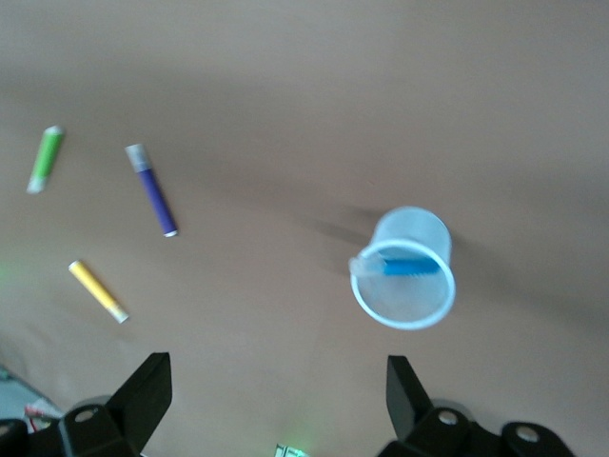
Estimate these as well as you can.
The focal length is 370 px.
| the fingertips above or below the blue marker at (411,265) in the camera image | below |
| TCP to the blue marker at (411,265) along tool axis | 20.1 centimeters |
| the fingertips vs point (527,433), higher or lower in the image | higher |
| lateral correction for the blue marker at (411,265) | 11.6 centimeters to the right |
